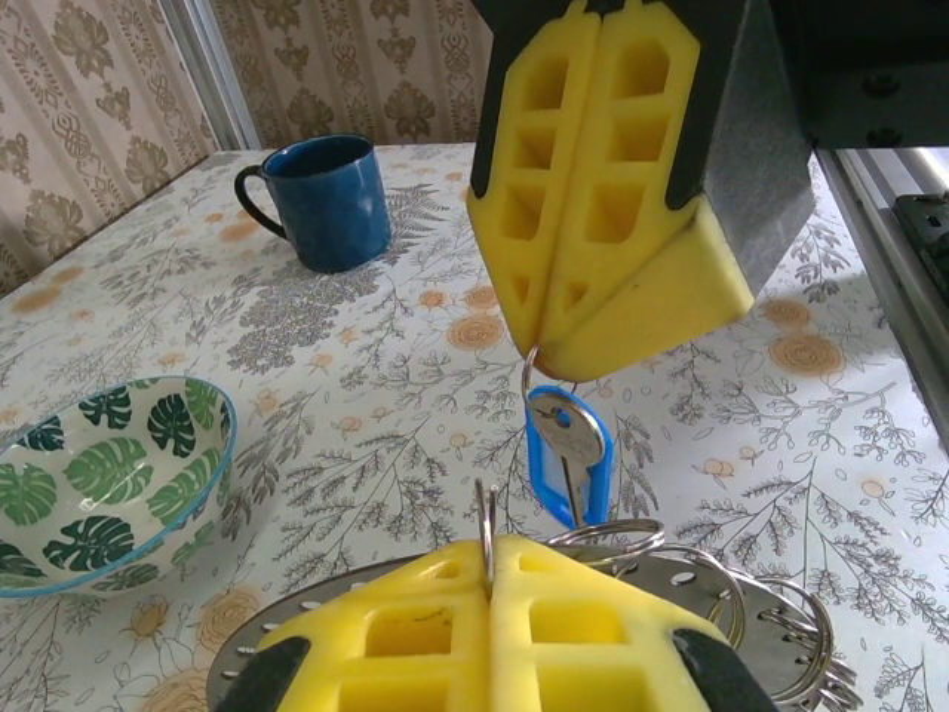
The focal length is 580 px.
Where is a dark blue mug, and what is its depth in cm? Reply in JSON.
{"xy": [323, 181], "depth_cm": 42.0}
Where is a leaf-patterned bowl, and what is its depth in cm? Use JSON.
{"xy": [116, 485], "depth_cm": 30.4}
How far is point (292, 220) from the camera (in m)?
0.45
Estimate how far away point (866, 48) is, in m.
0.11
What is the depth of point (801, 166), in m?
0.11
